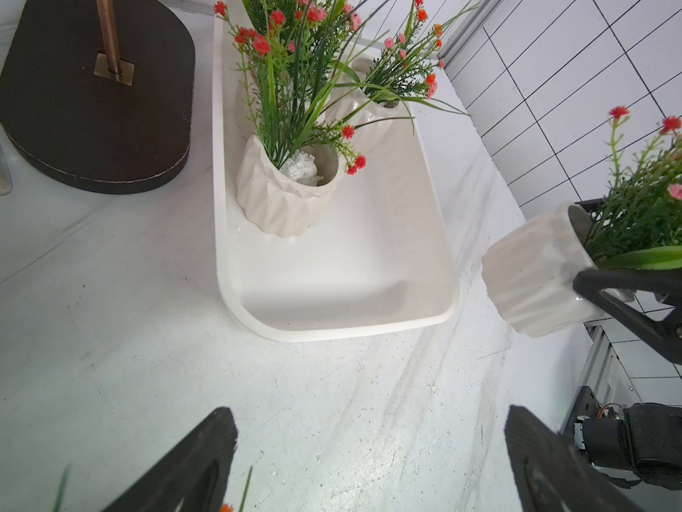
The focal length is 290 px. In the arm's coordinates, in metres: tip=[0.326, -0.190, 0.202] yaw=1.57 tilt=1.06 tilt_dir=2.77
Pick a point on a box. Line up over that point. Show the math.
Box: at (340, 330)
Where the gripper would land: (240, 418)
Gap right in the image ≈ 0.050 m
Gap up in the image ≈ 0.057 m
Image right, in the arm's axes = (cos(yaw), sin(yaw)) = (cos(1.57), sin(1.57)) = (0.001, 1.000)
Image up, in the arm's axes = (-sin(yaw), cos(yaw)) = (-1.000, 0.001)
Move = gap right · image right + gap up · image up = 0.050 · (0.001, 1.000) + 0.057 · (-1.000, 0.001) = (-0.057, 0.050) m
Goal = tip + move = (0.326, -0.190) + (-0.057, 0.050) = (0.269, -0.140) m
Length of the move = √((-0.057)² + 0.050²) = 0.076 m
Lined up before the move (within 0.02 m)? 0.076 ≥ 0.02, so no
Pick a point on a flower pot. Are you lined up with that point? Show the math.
Flower pot: at (530, 274)
Where the gripper would land: (240, 418)
Gap right in the image ≈ 0.169 m
Gap up in the image ≈ 0.095 m
Image right, in the arm's axes = (cos(yaw), sin(yaw)) = (cos(1.57), sin(1.57)) = (0.001, 1.000)
Image up, in the arm's axes = (-sin(yaw), cos(yaw)) = (-1.000, 0.001)
Move = gap right · image right + gap up · image up = 0.169 · (0.001, 1.000) + 0.095 · (-1.000, 0.001) = (-0.095, 0.169) m
Goal = tip + move = (0.326, -0.190) + (-0.095, 0.169) = (0.231, -0.021) m
Length of the move = √((-0.095)² + 0.169²) = 0.194 m
Lined up (within 0.02 m)? 0.194 ≥ 0.02, so no
